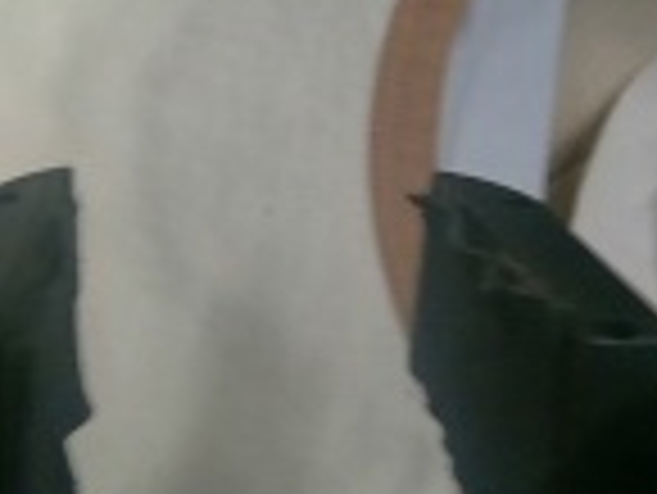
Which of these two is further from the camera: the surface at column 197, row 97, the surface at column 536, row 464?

the surface at column 197, row 97

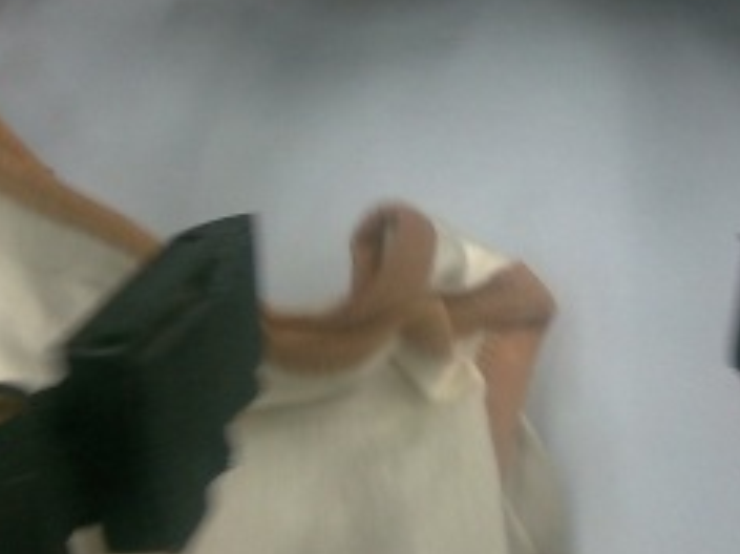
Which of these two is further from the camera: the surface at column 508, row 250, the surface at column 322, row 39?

the surface at column 322, row 39

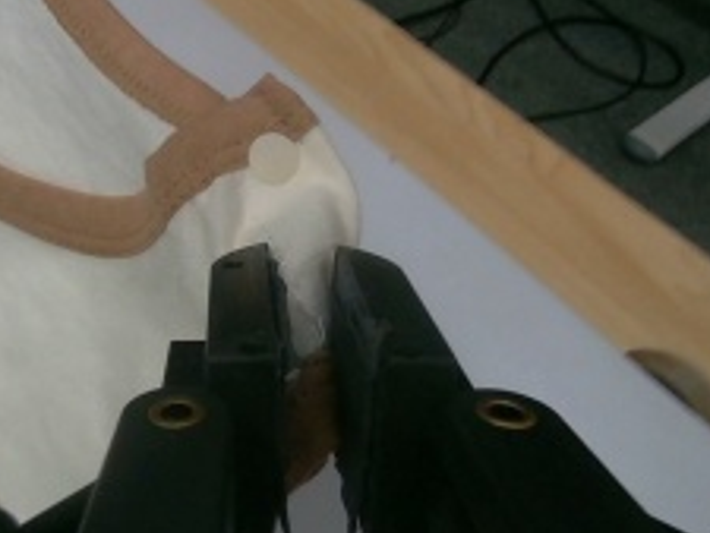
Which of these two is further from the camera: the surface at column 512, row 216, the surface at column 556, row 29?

the surface at column 556, row 29

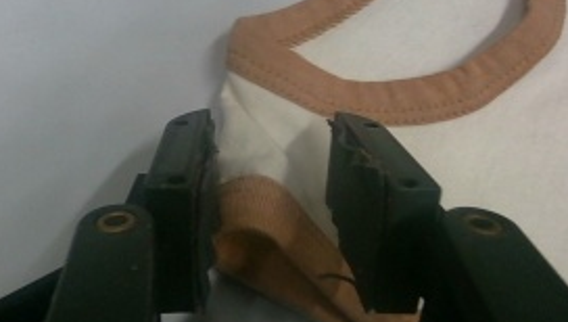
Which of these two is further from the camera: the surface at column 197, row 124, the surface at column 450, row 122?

the surface at column 450, row 122

